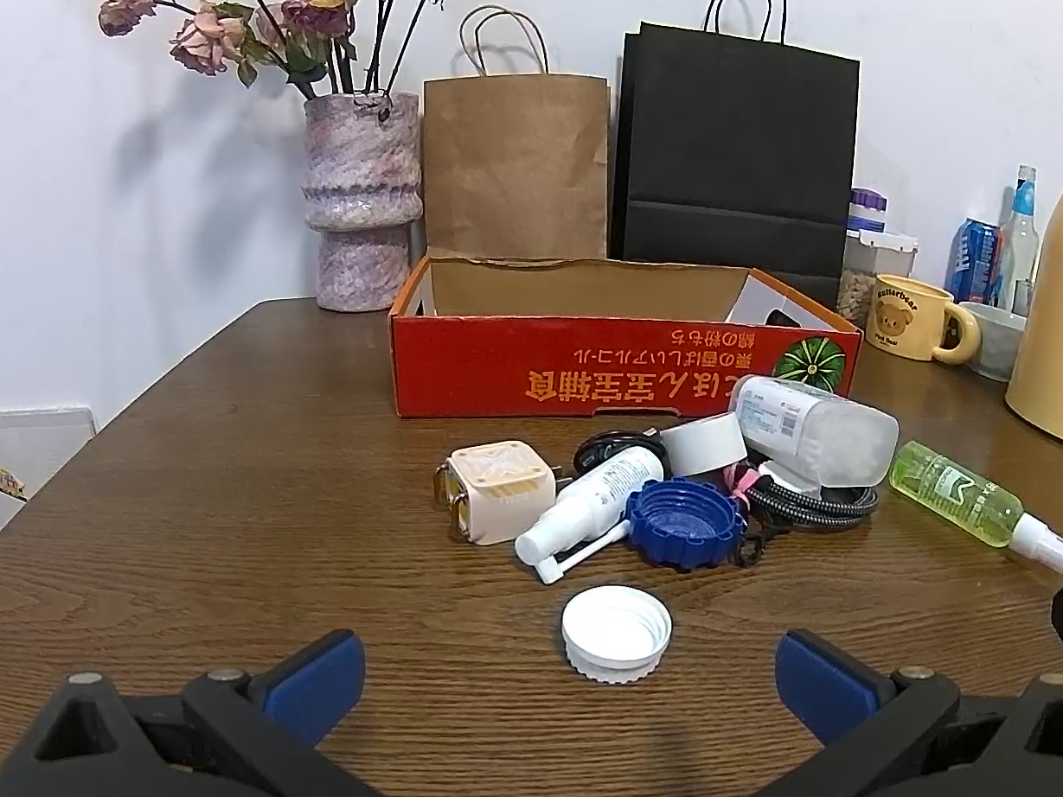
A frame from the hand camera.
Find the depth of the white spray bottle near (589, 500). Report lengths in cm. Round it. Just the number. 29
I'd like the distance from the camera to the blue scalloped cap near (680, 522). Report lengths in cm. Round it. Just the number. 30
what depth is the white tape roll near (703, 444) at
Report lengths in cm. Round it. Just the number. 34
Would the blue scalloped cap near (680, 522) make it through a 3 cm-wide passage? No.
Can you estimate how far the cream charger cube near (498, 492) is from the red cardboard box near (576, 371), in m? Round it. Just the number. 0.15
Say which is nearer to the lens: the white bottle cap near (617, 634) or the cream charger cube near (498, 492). white bottle cap
